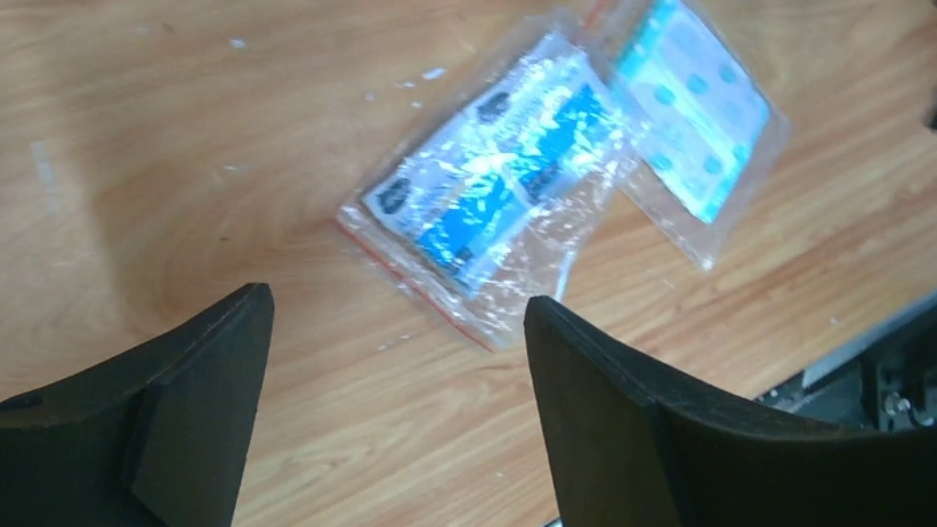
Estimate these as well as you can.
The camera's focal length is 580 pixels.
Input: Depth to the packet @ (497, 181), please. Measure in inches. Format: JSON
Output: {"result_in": 9}
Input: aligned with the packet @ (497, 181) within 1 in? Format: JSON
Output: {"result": false}
